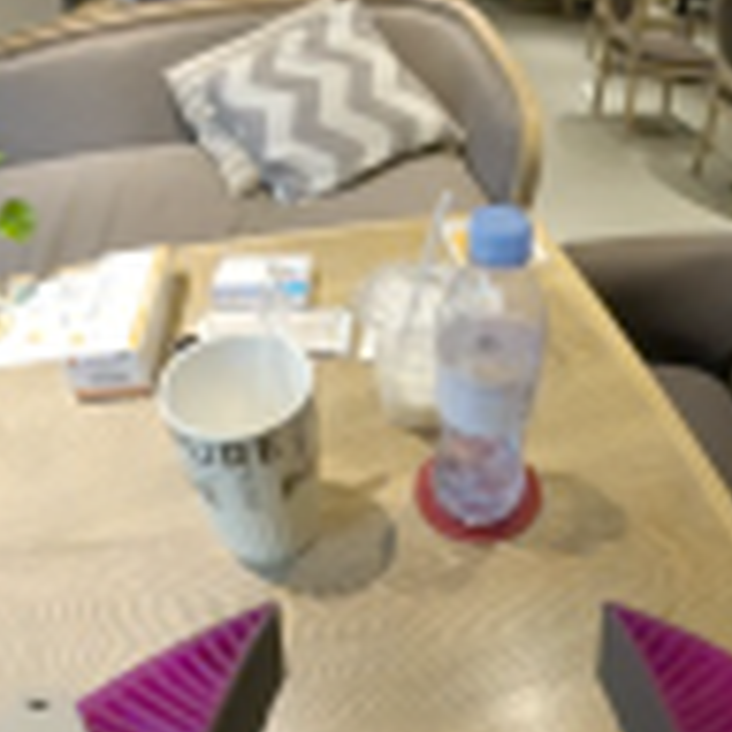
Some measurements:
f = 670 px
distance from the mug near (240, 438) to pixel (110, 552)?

0.18 m.

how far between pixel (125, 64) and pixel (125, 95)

0.08 m.

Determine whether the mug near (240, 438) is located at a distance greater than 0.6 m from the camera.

Nope.

